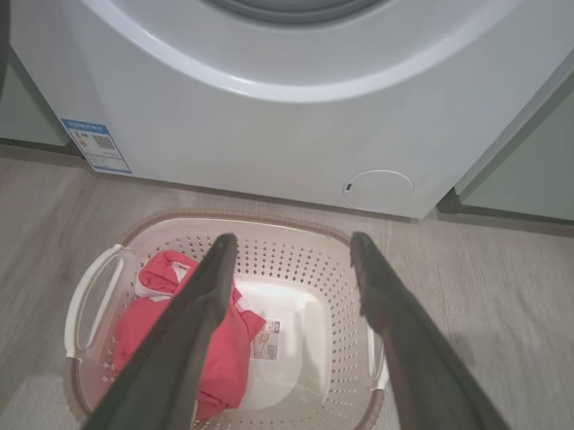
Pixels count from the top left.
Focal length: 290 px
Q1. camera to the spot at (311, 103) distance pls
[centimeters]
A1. 34.8 centimeters

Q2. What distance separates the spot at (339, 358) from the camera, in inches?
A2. 14.6 inches

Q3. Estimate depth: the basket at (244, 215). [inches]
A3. 14.4 inches

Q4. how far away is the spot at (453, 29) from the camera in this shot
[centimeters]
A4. 26.3 centimeters

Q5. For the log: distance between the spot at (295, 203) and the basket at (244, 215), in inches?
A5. 8.1 inches

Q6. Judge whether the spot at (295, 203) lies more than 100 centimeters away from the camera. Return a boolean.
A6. false

